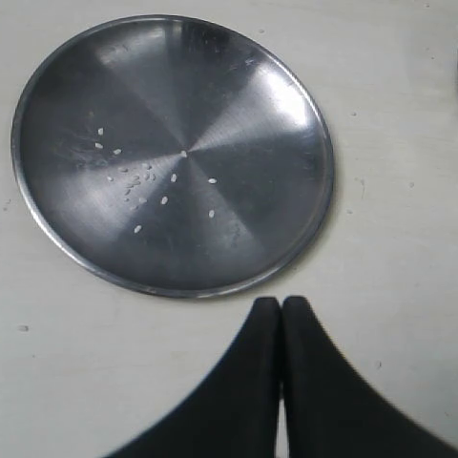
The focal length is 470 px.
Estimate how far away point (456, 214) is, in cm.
35.9
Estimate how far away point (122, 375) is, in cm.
24.9
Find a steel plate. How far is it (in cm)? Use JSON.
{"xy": [249, 114], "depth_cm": 33.2}
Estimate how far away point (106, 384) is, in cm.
24.5
